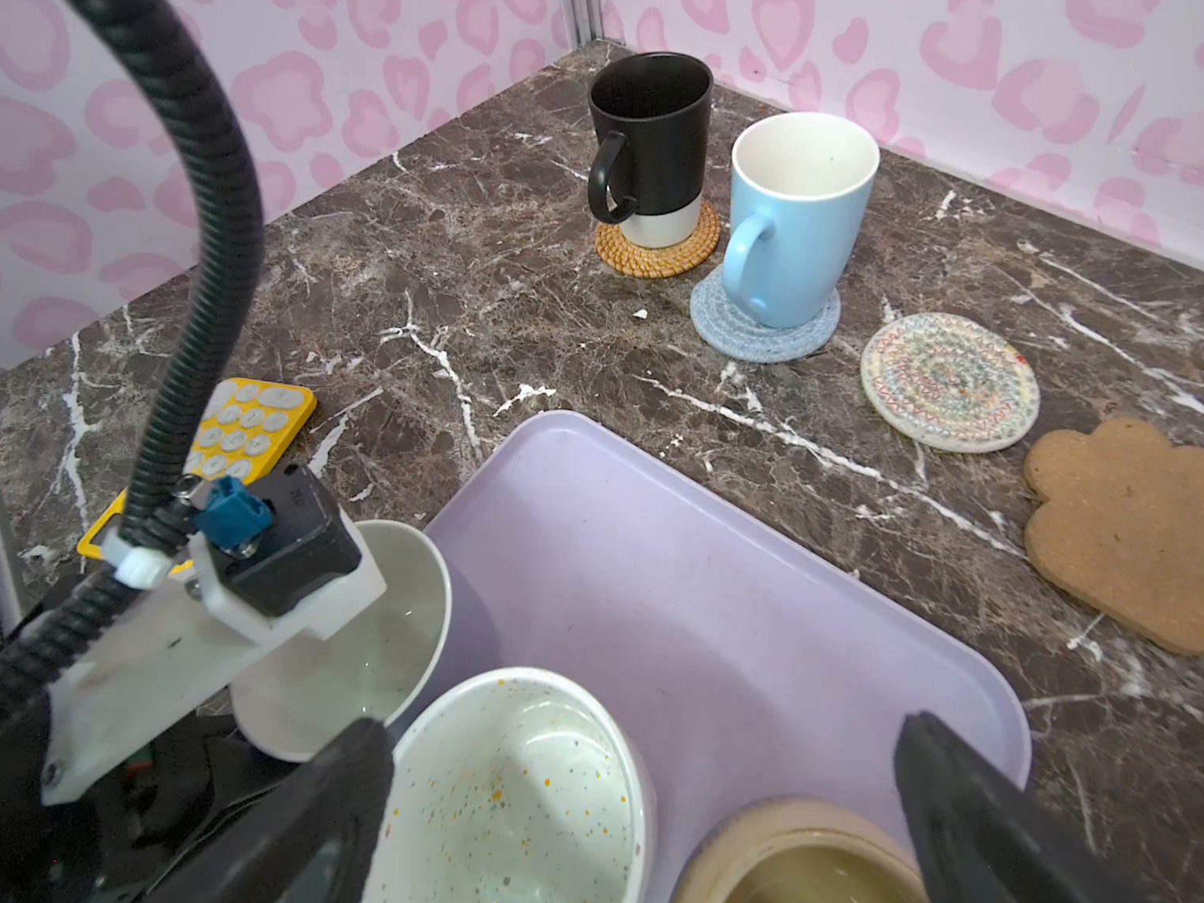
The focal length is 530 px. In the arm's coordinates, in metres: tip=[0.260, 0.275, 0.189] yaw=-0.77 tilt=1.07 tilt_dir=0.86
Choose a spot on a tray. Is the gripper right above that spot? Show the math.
Tray: at (705, 559)
Spot straight below the gripper: (675, 795)
Gap right in the picture ≈ 0.021 m
Gap up in the picture ≈ 0.106 m
Picture right, in the arm's axes = (cos(yaw), sin(yaw)) = (cos(-0.77), sin(-0.77)) = (0.718, -0.696)
Picture up, in the arm's axes = (-sin(yaw), cos(yaw)) = (0.696, 0.718)
Move = gap right × picture right + gap up × picture up = 0.021 × (0.718, -0.696) + 0.106 × (0.696, 0.718) = (0.089, 0.061) m
New position = tip + move = (0.260, 0.275) + (0.089, 0.061) = (0.349, 0.336) m
Distance to move = √(0.089² + 0.061²) = 0.108 m
Lined up (within 0.02 m)? 0.108 ≥ 0.02, so no
